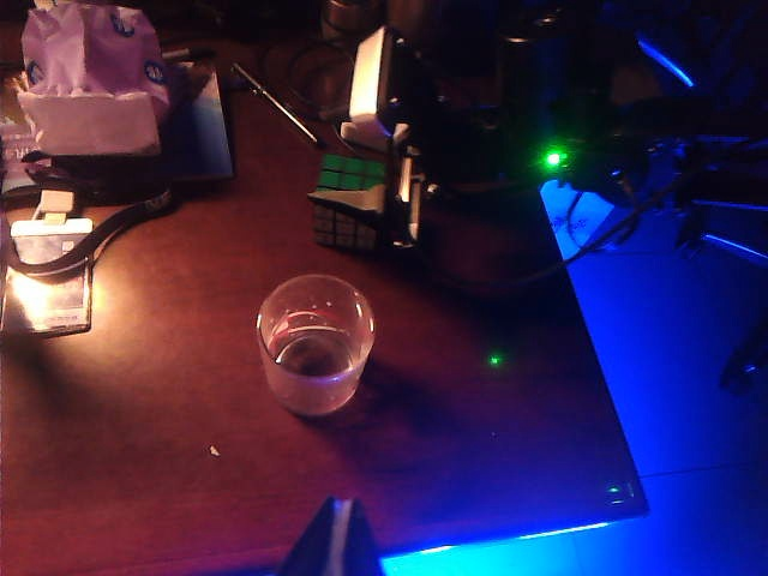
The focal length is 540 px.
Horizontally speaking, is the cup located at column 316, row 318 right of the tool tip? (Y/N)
N
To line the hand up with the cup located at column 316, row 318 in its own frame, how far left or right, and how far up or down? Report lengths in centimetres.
left 5.6 cm / down 15.2 cm
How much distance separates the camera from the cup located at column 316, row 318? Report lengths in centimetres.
~43.5 cm
